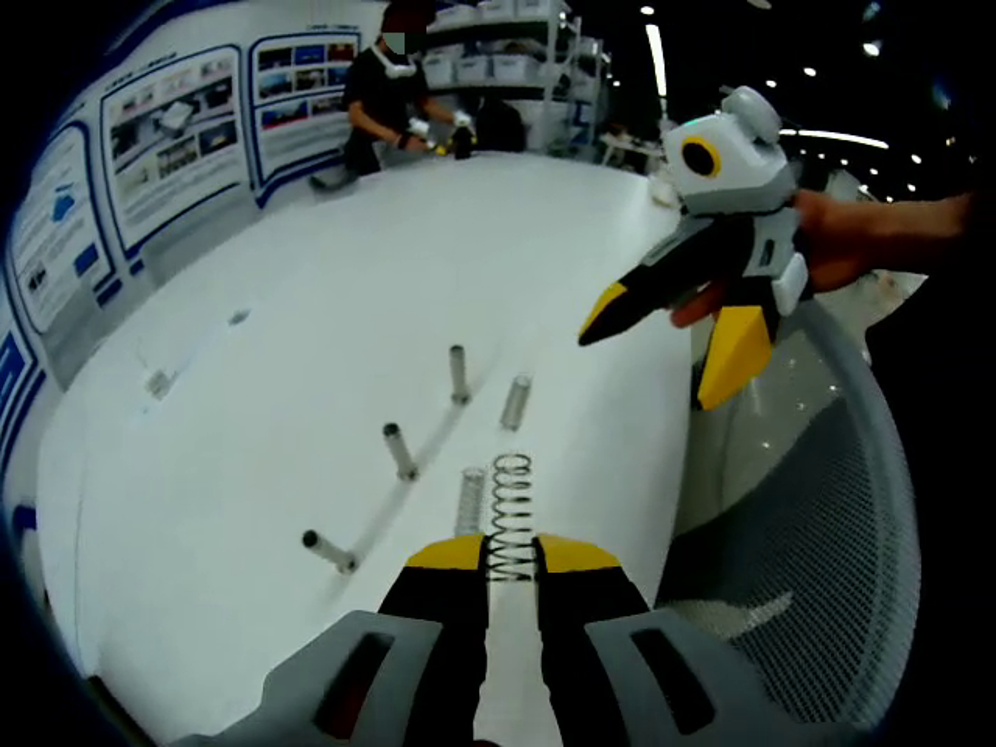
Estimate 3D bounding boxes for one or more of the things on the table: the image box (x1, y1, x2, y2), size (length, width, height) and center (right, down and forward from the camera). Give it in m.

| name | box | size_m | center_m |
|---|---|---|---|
| metal peg | [302, 531, 358, 574] | [0.014, 0.012, 0.059] | [-0.101, 0.110, 0.162] |
| metal peg | [383, 423, 419, 481] | [0.013, 0.010, 0.058] | [-0.066, 0.058, 0.216] |
| metal peg | [450, 345, 472, 406] | [0.013, 0.007, 0.057] | [-0.031, 0.005, 0.270] |

